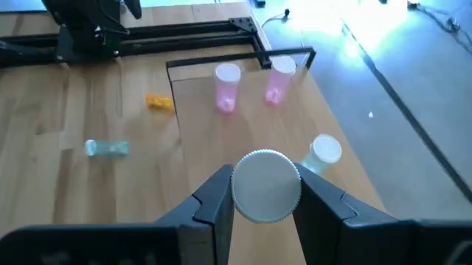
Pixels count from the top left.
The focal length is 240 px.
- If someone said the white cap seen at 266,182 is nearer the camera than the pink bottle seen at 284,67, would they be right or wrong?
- right
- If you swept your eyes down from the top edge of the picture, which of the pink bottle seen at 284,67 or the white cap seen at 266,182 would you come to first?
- the pink bottle
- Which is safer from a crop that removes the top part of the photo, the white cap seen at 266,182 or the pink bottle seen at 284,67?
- the white cap
